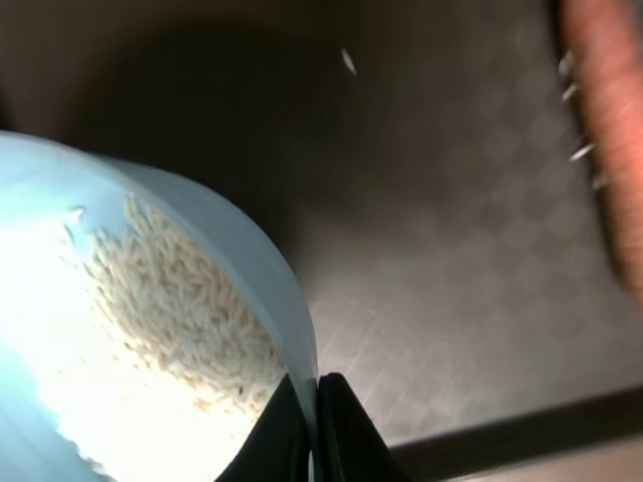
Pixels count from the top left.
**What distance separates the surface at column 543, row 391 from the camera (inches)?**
7.2

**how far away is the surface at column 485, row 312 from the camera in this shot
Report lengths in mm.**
178

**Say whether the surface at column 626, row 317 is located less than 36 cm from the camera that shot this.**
Yes

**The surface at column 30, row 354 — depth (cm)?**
13.5

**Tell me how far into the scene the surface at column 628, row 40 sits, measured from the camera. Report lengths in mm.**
142

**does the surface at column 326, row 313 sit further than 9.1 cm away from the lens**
Yes

